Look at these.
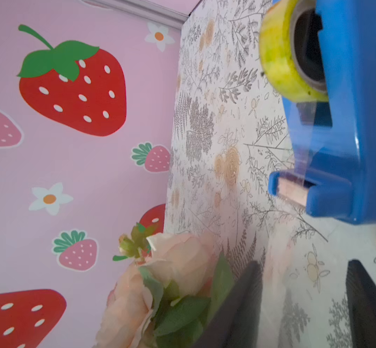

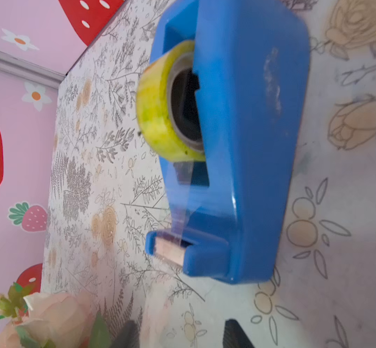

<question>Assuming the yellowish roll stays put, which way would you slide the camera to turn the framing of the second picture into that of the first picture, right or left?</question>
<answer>left</answer>
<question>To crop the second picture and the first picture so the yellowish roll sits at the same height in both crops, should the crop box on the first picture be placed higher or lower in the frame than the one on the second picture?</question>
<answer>higher</answer>
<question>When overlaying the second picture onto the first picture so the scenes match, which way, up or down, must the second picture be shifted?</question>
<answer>up</answer>
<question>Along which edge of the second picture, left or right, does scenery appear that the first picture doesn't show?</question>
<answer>right</answer>
